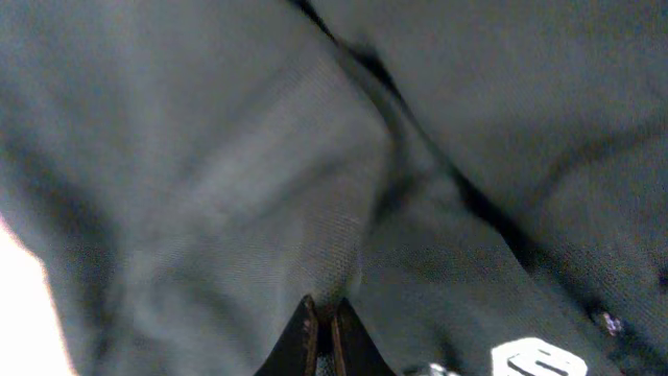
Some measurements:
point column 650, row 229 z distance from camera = 9 cm
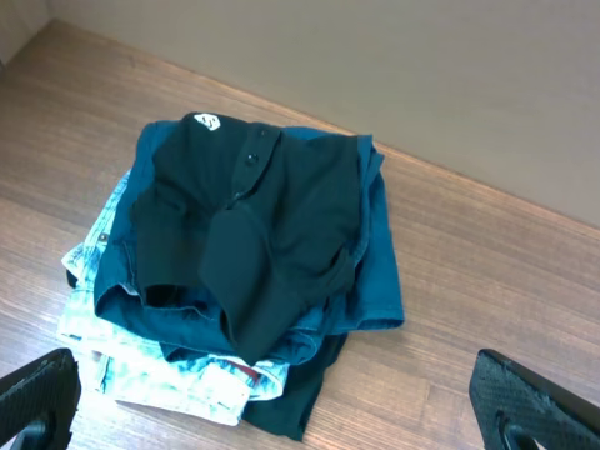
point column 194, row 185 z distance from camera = 35 cm
